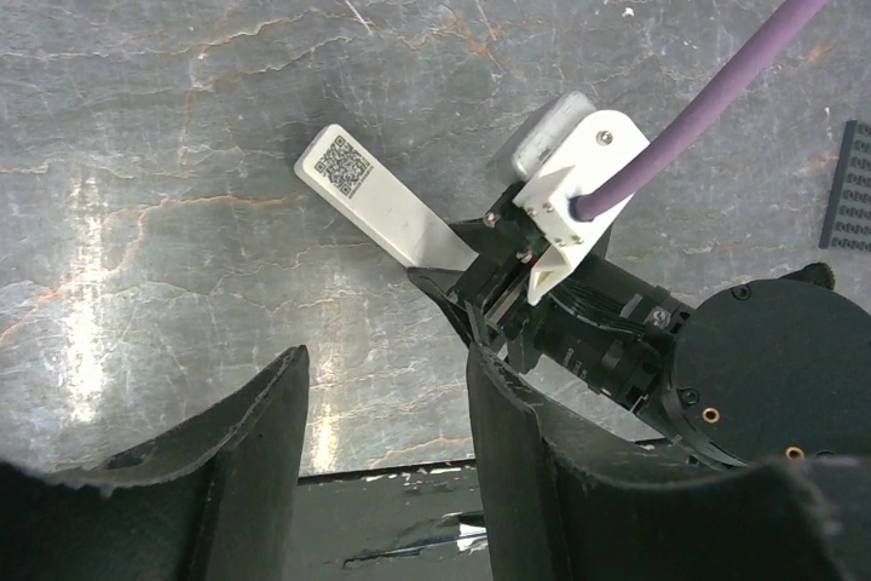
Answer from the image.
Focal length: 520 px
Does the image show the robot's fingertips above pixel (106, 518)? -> Yes.
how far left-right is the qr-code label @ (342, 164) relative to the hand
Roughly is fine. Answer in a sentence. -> To be in line with the qr-code label @ (342, 164), the fingertips should slide 0.03 m to the left.
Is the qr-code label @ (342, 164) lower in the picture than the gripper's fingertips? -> No.
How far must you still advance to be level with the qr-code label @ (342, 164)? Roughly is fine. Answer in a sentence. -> To be level with the qr-code label @ (342, 164), the gripper must still advance 0.17 m.
